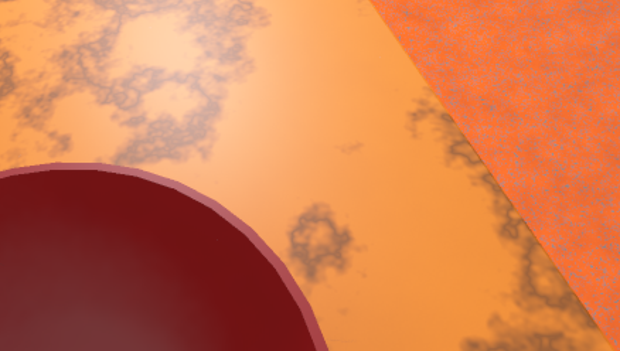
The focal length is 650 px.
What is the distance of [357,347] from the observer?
9.39 inches

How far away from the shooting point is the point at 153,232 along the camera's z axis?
21.6 centimetres

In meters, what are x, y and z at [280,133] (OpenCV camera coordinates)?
(-0.014, -0.019, 0.296)

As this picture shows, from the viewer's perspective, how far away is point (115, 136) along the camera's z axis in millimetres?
293

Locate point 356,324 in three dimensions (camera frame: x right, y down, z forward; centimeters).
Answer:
(1.5, 5.4, 24.4)

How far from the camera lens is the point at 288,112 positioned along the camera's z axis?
30.3 centimetres

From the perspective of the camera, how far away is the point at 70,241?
0.725 feet

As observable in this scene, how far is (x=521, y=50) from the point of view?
1.23 meters

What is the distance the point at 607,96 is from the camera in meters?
1.16

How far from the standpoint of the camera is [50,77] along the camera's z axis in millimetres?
316
